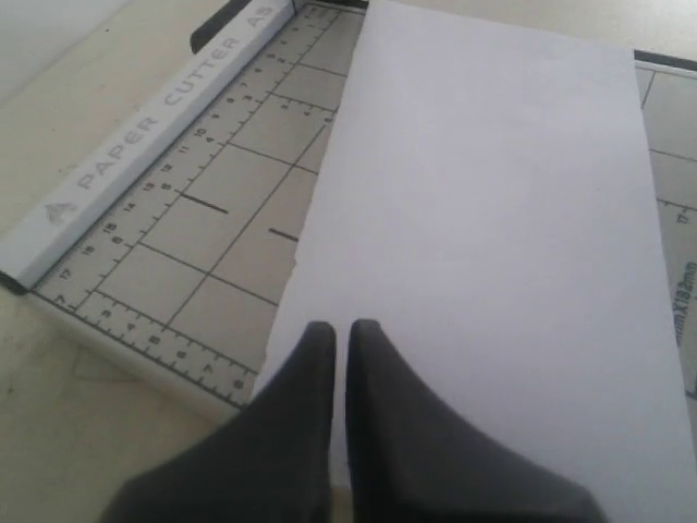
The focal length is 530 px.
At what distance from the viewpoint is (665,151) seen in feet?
0.56

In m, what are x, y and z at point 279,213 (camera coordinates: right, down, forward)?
(-0.022, -0.008, 0.177)

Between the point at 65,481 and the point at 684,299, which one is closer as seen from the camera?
the point at 684,299

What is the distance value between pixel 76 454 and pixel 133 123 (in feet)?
0.38

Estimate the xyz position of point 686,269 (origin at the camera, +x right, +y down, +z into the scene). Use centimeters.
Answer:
(9.1, 0.9, 14.4)

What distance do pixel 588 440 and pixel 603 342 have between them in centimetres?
2.5

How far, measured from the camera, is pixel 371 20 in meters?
0.23

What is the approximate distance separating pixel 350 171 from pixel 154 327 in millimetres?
78

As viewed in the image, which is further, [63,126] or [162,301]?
[63,126]

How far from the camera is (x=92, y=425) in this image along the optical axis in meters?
0.18

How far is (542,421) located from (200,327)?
93 millimetres

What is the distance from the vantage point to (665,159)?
16.7 cm

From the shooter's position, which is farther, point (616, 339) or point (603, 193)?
point (603, 193)

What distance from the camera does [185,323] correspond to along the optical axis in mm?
155

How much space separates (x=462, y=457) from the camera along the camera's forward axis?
0.07 m

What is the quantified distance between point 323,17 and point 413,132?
8.8cm

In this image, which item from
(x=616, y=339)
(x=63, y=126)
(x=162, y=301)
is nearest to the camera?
(x=616, y=339)

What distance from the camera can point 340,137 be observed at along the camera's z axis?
18.9 cm

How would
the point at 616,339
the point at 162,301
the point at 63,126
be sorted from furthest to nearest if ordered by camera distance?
the point at 63,126 > the point at 162,301 > the point at 616,339

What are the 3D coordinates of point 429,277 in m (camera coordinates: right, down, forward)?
(0.023, 0.011, 0.150)

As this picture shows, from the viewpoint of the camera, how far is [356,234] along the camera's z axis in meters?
0.16

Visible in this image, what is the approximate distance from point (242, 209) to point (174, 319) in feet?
0.14

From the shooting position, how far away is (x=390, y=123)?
189 millimetres
